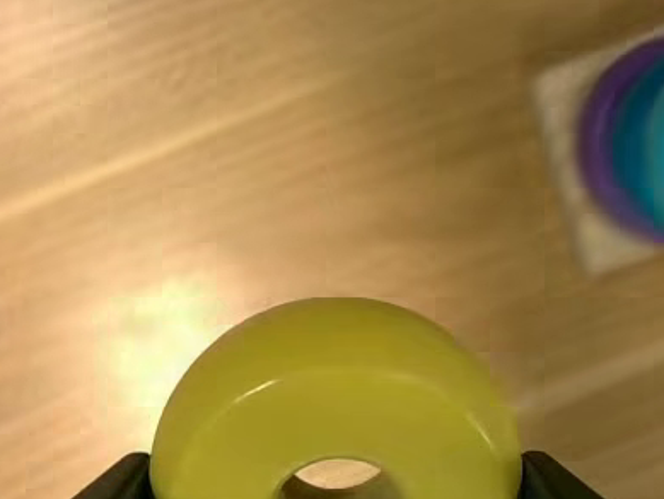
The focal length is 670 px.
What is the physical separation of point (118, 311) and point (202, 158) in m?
0.075

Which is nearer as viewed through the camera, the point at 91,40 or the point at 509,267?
the point at 91,40

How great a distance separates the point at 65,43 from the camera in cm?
26.5

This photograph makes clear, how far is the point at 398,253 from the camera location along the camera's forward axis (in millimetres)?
283

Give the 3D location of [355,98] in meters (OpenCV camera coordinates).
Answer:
(0.010, -0.061, 0.272)

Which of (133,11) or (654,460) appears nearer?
(133,11)

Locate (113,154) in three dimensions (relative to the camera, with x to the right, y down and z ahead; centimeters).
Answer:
(-8.9, -3.8, 27.2)

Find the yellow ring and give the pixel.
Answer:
(337,368)

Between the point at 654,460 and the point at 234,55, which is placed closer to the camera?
the point at 234,55

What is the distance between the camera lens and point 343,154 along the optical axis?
0.276 metres

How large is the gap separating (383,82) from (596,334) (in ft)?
0.468

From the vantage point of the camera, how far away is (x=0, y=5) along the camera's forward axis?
0.262m

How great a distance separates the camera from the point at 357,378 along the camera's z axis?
0.253 ft

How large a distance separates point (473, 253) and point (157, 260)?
13.3cm

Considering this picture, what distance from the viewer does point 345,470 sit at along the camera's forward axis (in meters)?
0.296

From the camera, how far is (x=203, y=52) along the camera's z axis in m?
0.267

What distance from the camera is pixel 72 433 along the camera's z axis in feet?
0.954

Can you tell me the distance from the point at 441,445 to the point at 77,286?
0.235 metres
